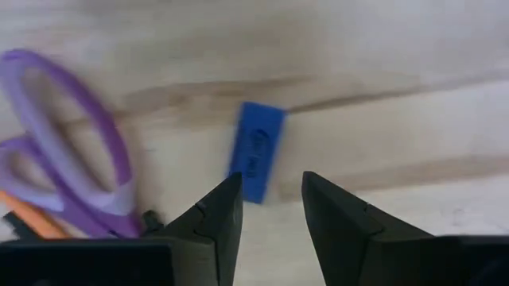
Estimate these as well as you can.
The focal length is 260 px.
Q: Can you tell whether the small blue flat block is broader than 0.9 cm?
a) No
b) Yes
A: b)
Q: I want to know how far the small blue flat block is from the camera.
a) 23.2 cm
b) 12.4 cm
c) 6.6 cm
A: b)
Q: Could you tell me how long the small blue flat block is in the real world?
a) 3.1 cm
b) 7.5 cm
c) 4.8 cm
A: c)
